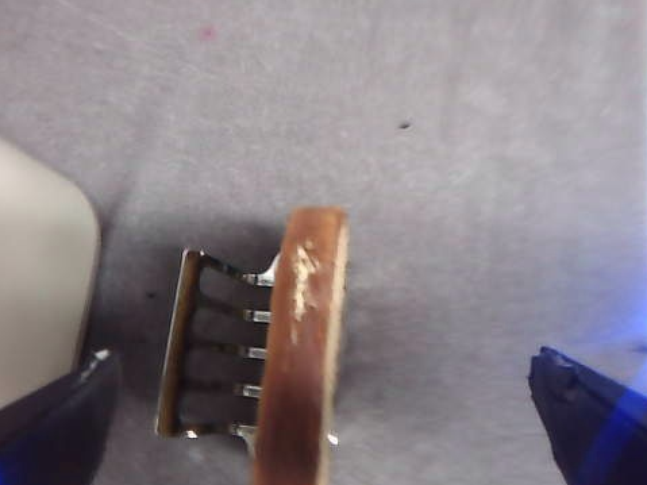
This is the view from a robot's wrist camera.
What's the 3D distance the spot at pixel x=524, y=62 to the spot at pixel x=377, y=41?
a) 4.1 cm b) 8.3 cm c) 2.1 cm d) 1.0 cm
b) 8.3 cm

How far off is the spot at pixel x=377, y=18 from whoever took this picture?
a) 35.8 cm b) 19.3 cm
a) 35.8 cm

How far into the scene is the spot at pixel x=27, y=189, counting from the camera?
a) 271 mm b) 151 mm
a) 271 mm

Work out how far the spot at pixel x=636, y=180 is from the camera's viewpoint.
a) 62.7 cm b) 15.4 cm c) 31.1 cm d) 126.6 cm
c) 31.1 cm

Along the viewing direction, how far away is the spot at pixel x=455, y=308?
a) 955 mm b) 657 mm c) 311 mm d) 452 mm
c) 311 mm

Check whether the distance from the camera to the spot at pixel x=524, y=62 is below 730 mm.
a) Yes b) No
a) Yes

